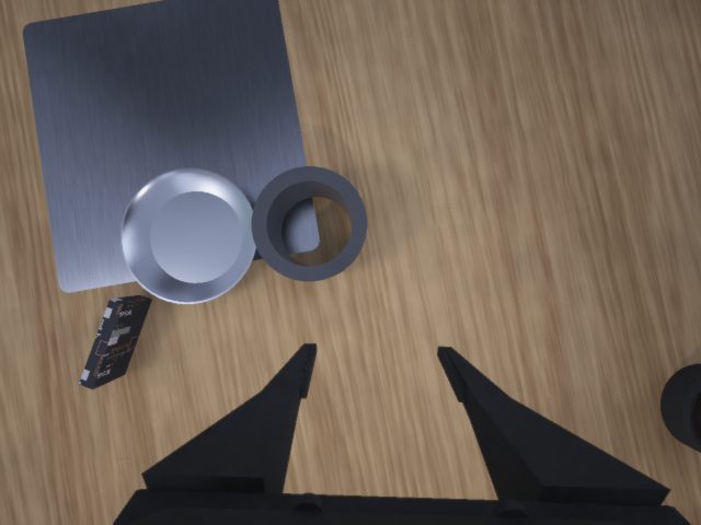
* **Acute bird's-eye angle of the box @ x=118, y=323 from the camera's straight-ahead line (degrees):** 20°
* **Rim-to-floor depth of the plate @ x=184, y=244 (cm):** 1.2 centimetres
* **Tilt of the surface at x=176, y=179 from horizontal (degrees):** 34°
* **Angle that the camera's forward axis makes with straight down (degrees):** 1°
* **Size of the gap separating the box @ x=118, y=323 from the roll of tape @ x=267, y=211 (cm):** 13.9 centimetres
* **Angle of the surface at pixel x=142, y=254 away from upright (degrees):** 60°
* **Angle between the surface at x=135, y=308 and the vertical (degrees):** 0°
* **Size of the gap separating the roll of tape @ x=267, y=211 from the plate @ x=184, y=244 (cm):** 0.7 centimetres
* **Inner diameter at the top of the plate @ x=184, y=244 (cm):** 13.6 centimetres
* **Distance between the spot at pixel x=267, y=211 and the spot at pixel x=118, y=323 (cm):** 17.8 centimetres
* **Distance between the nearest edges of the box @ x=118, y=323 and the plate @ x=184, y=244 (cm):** 1.3 centimetres
